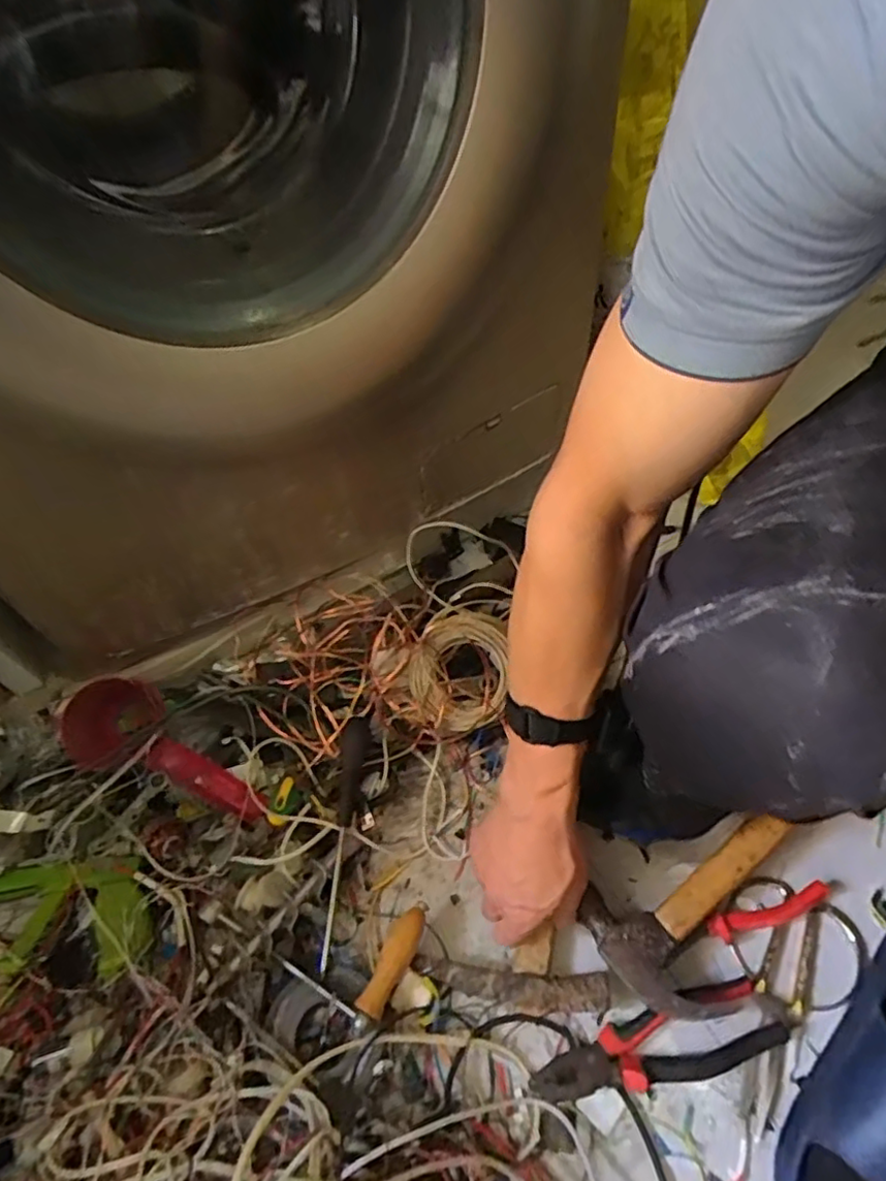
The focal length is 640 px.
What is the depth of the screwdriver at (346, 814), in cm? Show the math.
Edges: (350, 719), (325, 975)
Actual size across the view ≈ 23.7 cm
Size in the image = √((350 − 325)² + (975 − 719)²) = 257 px
Depth = focal length × actual size / size in the image = 640 × 23.7 / 257 = 59.0 cm
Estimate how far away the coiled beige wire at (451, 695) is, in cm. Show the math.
Edges: (455, 609), (455, 737)
Actual size across the view ≈ 13.2 cm
Size in the image = 737 − 609 = 128 px
Depth = focal length × actual size / size in the image = 640 × 13.2 / 128 = 66.0 cm
